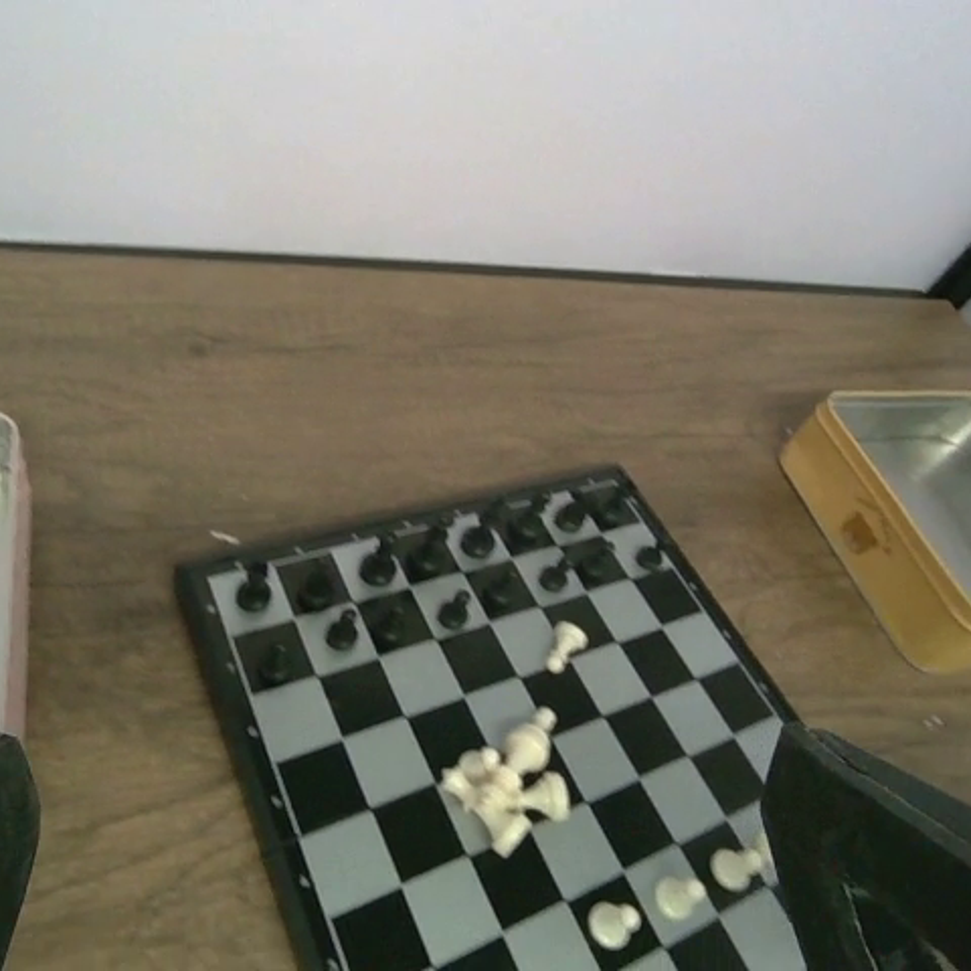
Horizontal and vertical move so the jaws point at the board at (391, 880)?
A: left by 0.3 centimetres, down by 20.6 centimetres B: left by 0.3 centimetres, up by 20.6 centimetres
A
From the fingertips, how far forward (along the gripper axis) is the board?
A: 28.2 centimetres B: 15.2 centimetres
B
